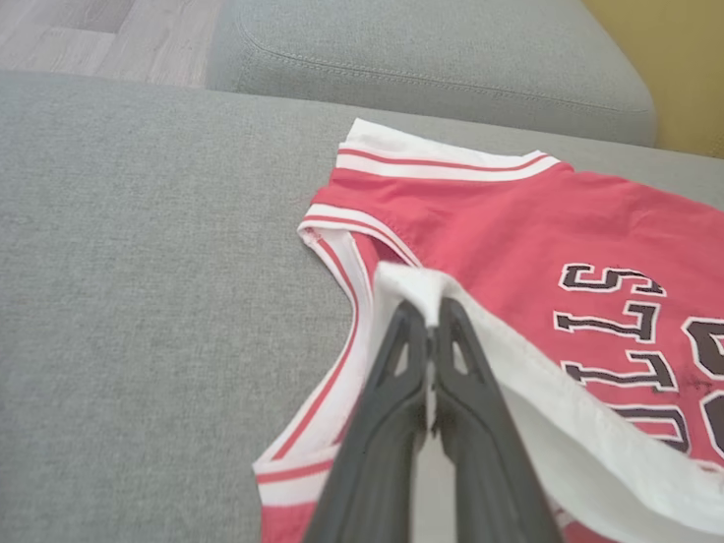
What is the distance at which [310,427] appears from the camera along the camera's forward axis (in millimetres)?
199

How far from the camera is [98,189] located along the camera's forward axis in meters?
0.28

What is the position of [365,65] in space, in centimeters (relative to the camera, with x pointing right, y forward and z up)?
(0.4, 51.0, 21.8)

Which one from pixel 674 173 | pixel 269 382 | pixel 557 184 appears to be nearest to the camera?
pixel 269 382

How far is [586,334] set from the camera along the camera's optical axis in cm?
24.9

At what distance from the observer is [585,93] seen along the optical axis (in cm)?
55.5

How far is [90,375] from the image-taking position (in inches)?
8.36

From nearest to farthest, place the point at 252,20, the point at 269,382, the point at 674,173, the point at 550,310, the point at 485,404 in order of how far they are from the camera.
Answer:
the point at 485,404
the point at 269,382
the point at 550,310
the point at 674,173
the point at 252,20

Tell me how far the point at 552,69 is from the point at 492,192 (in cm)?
34.3

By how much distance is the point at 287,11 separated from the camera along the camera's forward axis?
53.0cm

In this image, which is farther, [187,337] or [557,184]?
[557,184]

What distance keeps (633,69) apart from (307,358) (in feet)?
2.21

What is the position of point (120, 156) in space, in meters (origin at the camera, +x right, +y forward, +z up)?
(-0.142, 0.304, 0.068)

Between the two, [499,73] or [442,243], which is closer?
[442,243]

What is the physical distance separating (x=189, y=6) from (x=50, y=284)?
1239 millimetres

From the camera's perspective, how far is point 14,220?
26.1 centimetres

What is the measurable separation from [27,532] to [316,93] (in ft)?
1.43

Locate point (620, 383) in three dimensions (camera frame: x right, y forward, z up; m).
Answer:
(0.133, 0.232, -0.058)

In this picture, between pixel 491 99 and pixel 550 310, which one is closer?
pixel 550 310

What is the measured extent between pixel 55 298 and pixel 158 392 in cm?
7.1

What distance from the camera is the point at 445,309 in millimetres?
99

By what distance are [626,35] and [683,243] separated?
58.6 cm

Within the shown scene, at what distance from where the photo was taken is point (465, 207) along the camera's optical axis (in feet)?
0.99
